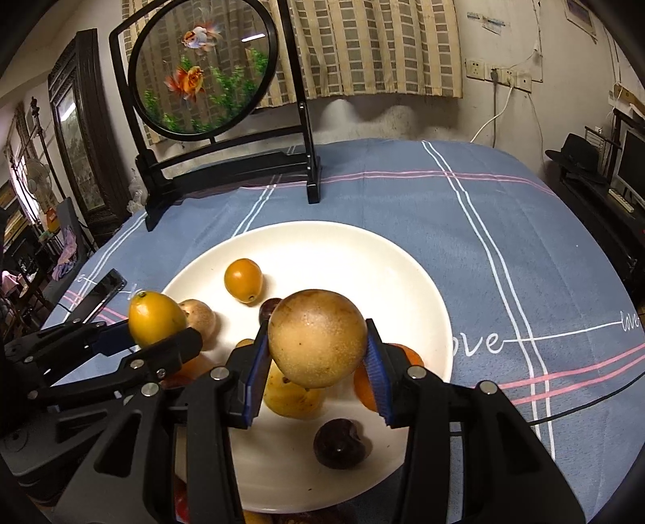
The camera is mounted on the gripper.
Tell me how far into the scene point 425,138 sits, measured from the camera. 859 millimetres
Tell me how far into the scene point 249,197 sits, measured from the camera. 409 millimetres
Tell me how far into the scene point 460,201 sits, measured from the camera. 282 millimetres
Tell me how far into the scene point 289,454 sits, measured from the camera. 123 millimetres
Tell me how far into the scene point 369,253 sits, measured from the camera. 221 millimetres
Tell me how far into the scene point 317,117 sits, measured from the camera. 889 millimetres
